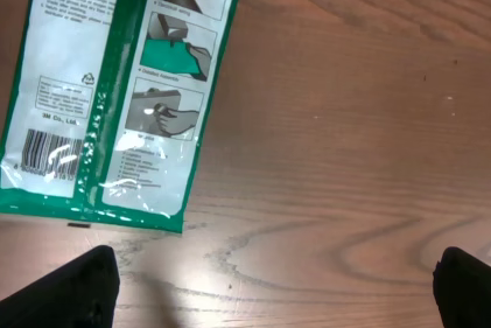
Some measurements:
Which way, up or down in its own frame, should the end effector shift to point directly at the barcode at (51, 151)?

down

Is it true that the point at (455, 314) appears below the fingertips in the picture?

yes

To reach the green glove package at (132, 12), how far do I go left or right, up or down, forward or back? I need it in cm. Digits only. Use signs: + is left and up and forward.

(9.8, 3.2, 20.3)

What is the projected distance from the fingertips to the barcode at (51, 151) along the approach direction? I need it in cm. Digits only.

16.2

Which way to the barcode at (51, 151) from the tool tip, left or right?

left

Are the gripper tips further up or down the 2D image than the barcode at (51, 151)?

down

